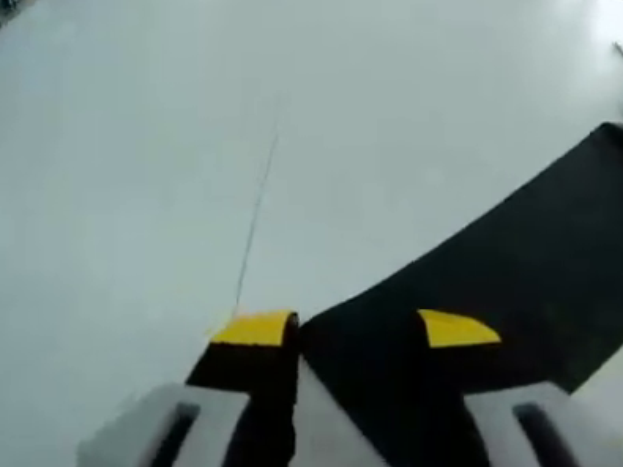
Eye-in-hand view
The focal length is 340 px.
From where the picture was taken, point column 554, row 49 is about 25.9 centimetres away.
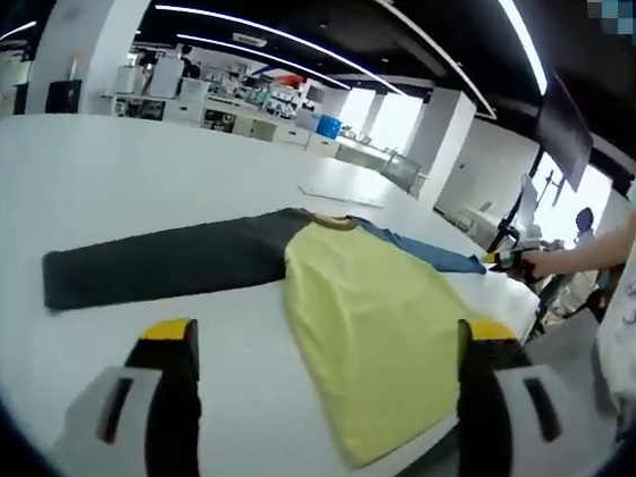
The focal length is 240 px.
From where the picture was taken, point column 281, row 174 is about 69.0 centimetres away.
